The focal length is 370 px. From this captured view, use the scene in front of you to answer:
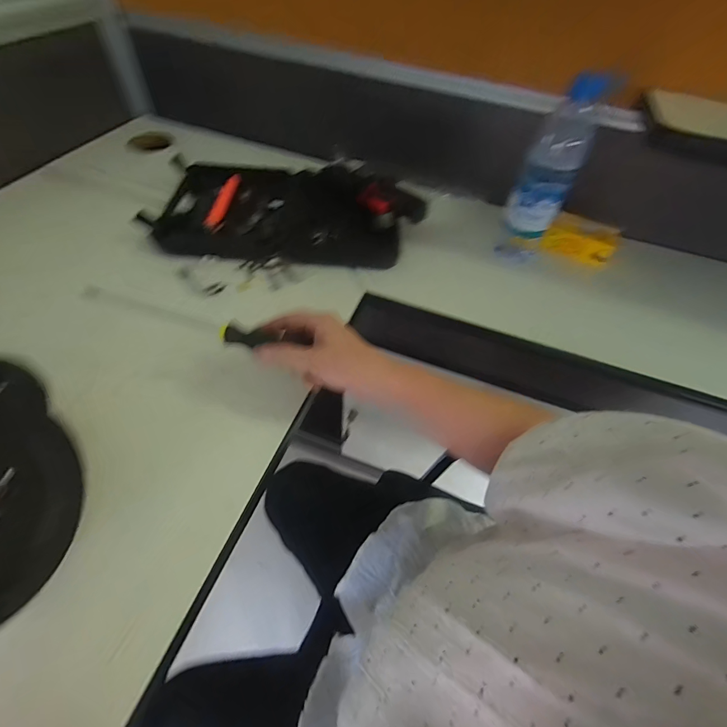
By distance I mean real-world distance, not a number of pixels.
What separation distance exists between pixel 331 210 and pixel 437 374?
0.31m

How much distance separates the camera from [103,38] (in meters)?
0.65

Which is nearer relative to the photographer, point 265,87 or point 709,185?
point 709,185

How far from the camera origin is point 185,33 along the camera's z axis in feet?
2.05

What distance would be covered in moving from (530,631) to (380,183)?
54.9 centimetres

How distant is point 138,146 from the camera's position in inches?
26.68

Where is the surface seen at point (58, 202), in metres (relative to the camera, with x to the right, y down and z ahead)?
(-0.471, -0.249, 0.574)

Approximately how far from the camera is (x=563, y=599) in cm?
19.1

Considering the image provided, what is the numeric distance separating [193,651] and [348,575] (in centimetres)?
57.4

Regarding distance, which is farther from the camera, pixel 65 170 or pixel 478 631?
pixel 65 170

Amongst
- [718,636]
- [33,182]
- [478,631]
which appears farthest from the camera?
[33,182]

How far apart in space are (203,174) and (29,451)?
1.636 feet

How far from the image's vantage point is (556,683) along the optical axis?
166mm

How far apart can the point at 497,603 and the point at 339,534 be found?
44.5 centimetres

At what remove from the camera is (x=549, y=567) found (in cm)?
21.1

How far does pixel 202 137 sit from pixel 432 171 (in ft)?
1.46

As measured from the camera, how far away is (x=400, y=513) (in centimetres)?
51.7

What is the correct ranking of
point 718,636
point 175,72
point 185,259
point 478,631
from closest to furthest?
point 718,636 < point 478,631 < point 185,259 < point 175,72

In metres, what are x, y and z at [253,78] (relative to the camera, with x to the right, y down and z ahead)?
(-0.185, -0.480, 0.627)

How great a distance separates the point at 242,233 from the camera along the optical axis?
1.746ft

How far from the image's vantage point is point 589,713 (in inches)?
5.95

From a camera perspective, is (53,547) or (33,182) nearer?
(53,547)

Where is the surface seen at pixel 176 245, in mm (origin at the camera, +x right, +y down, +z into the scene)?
(-252, -159, 503)
